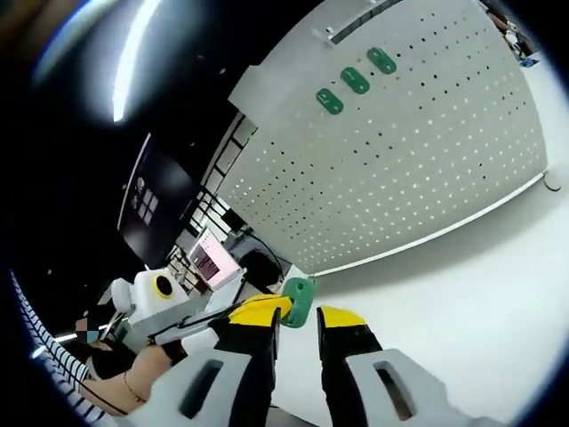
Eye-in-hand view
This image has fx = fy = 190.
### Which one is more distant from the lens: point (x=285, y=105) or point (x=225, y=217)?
Point (x=225, y=217).

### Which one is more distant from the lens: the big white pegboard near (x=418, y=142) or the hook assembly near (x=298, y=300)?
The big white pegboard.

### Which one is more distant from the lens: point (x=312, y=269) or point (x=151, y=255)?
Point (x=151, y=255).

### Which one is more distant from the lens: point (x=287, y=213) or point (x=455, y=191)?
Point (x=287, y=213).

